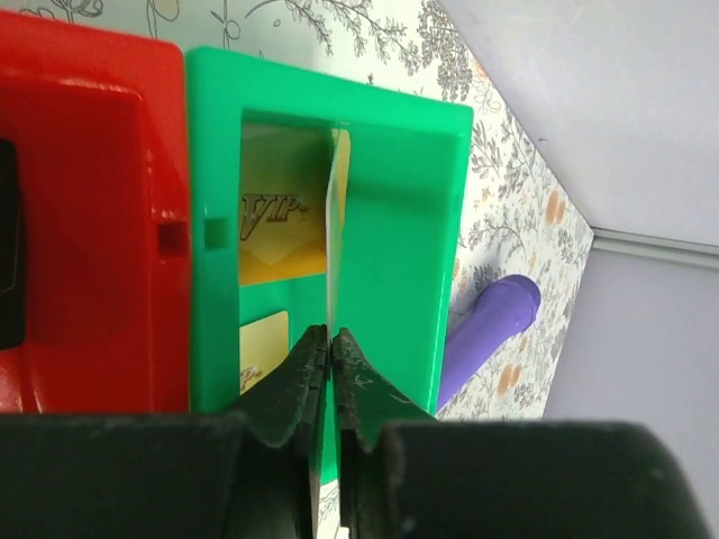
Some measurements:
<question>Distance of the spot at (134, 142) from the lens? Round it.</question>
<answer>Close to 8cm.</answer>
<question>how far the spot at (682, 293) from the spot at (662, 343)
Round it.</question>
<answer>Somewhere around 8cm.</answer>
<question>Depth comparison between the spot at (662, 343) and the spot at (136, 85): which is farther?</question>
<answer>The spot at (662, 343), by depth.</answer>
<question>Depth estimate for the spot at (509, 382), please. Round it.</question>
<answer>It's 57cm away.</answer>
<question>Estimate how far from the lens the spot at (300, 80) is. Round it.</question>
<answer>11cm from the camera.</answer>
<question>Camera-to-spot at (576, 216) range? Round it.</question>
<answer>Close to 64cm.</answer>
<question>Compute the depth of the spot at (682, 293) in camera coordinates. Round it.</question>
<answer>Around 71cm.</answer>
